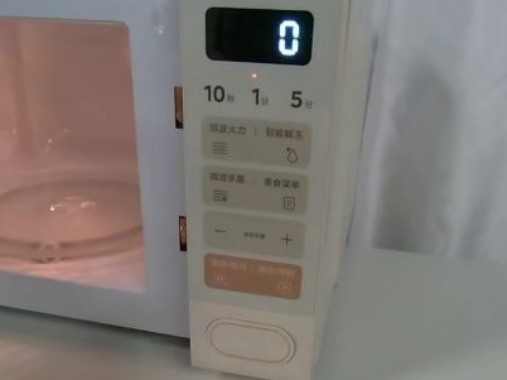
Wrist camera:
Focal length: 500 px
**I want to know how far the display at column 259, row 37 is from the camera. Reply in plain English.**
Looking through the camera, the display at column 259, row 37 is about 0.237 m away.

**longest dimension the orange key at column 251, row 280
Reply in plain English.**
Lengthwise, the orange key at column 251, row 280 comes in at around 0.059 m.

**I'd like the real length of the display at column 259, row 37, please. Reply in plain English.**
The length of the display at column 259, row 37 is about 0.052 m.

**Taking depth into account, what's the distance between the orange key at column 251, row 280 and the button at column 251, row 341? Reply in plain English.**
The 3D distance between the orange key at column 251, row 280 and the button at column 251, row 341 comes to 0.044 m.

**At what distance from the camera does the orange key at column 251, row 280 appear? Reply in plain English.**
The depth of the orange key at column 251, row 280 is 0.295 m.

**Sanity check: how long is the button at column 251, row 341 really? Reply in plain English.**
The length of the button at column 251, row 341 is about 0.056 m.

**How far is the button at column 251, row 341 from me, looking through this camera? Reply in plain English.**
The z-distance from the camera to the button at column 251, row 341 is 0.314 m.

